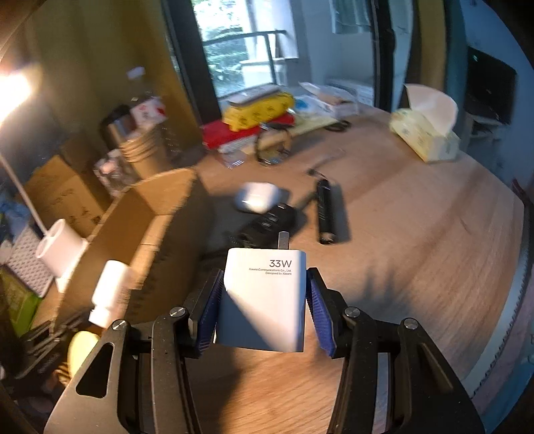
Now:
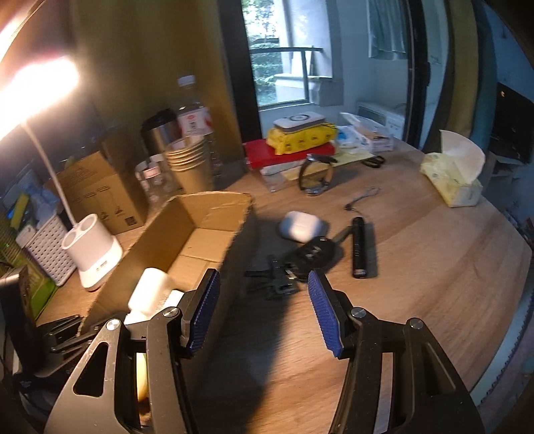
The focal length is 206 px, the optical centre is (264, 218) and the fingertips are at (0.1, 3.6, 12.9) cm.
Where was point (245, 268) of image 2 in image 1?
[200, 248]
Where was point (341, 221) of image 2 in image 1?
[304, 187]
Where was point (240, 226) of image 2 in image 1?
[183, 199]
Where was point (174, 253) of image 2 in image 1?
[134, 243]
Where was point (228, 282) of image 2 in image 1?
[176, 261]
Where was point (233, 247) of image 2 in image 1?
[174, 223]
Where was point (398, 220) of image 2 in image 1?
[368, 180]
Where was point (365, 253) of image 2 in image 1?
[332, 216]
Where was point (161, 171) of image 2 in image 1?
[118, 165]
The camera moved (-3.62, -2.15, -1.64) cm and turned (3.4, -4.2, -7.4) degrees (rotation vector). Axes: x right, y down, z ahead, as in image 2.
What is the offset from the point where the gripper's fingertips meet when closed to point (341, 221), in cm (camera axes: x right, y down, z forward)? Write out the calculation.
In image 1: (304, 187)
Lens distortion: too large to triangulate
Depth by eye ≈ 28.6 cm
Right of the camera ≈ 11.4 cm
Down from the camera ≈ 0.4 cm
From the fingertips = (right, down, depth) − fingertips = (11.4, 0.4, 28.6) − (0.1, 3.6, 12.9) = (11.3, -3.2, 15.7) cm
If I closed now, would that point be between the fingertips? no
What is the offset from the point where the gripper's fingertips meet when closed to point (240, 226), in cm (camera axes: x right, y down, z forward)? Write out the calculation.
In image 1: (183, 199)
Lens distortion: too large to triangulate
Depth by eye ≈ 20.7 cm
Right of the camera = (x − centre x) × depth / focal length = (240 − 264) × 20.7 / 206 = -2.4 cm
Down from the camera = (y − centre y) × depth / focal length = (226 − 218) × 20.7 / 206 = 0.8 cm
From the fingertips = (right, down, depth) − fingertips = (-2.4, 0.8, 20.7) − (0.1, 3.6, 12.9) = (-2.5, -2.8, 7.8) cm
If I closed now, would that point be between the fingertips? no
